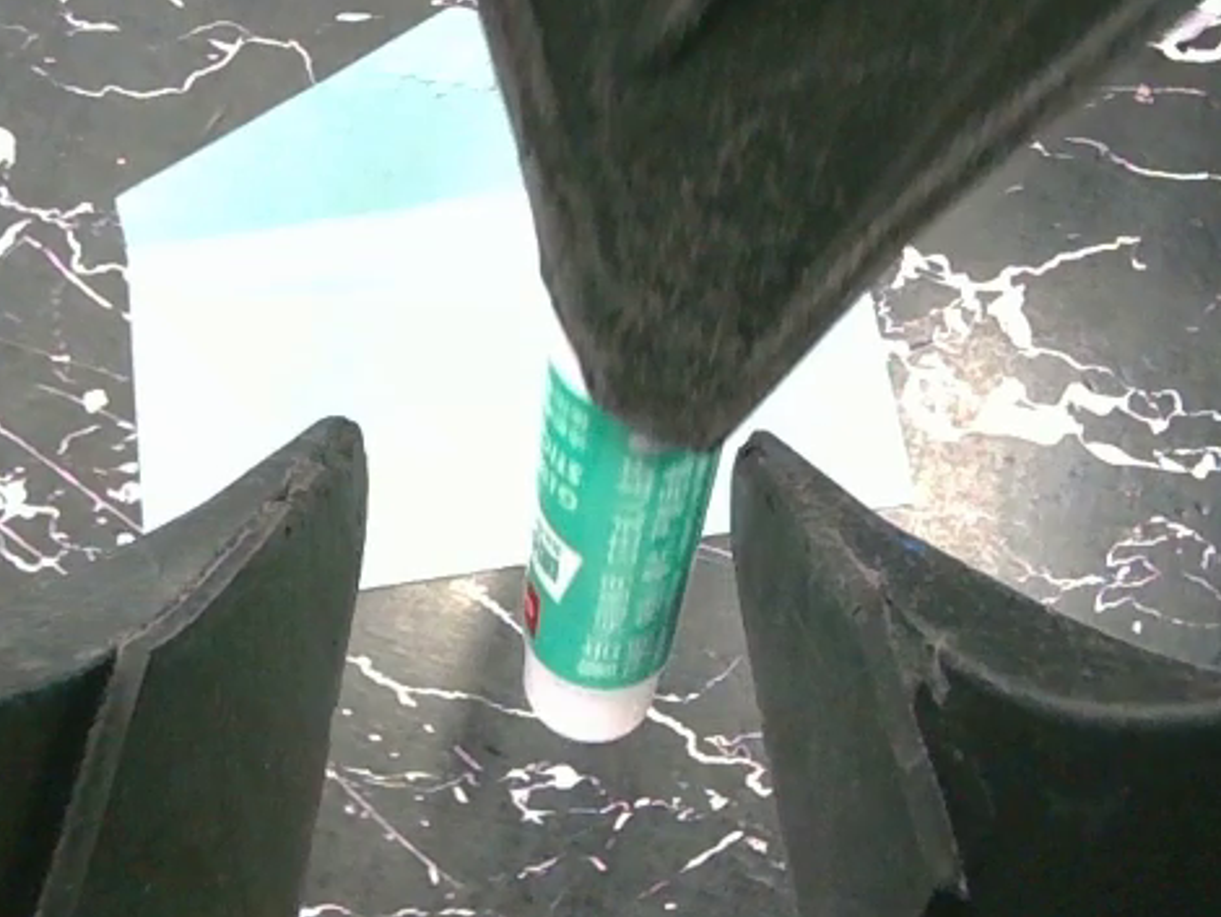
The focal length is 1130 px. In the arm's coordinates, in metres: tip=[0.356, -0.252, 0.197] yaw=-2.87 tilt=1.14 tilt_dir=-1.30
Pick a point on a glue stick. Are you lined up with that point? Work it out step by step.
Glue stick: pixel (624, 489)
Where the gripper would land if it went straight down: (543, 445)
Gap right in the picture: about 0.008 m
Gap up in the picture: about -0.011 m
Picture right, in the arm's axes = (cos(yaw), sin(yaw)) = (cos(-2.87), sin(-2.87)) = (-0.963, -0.268)
Picture up, in the arm's axes = (-sin(yaw), cos(yaw)) = (0.268, -0.963)
Move = gap right * picture right + gap up * picture up = 0.008 * (-0.963, -0.268) + (-0.011) * (0.268, -0.963) = (-0.011, 0.008) m
New position = tip + move = (0.356, -0.252) + (-0.011, 0.008) = (0.345, -0.244) m
Length of the move = sqrt((-0.011)^2 + 0.008^2) = 0.014 m
Lined up (within 0.02 m)? 0.014 < 0.02, so yes
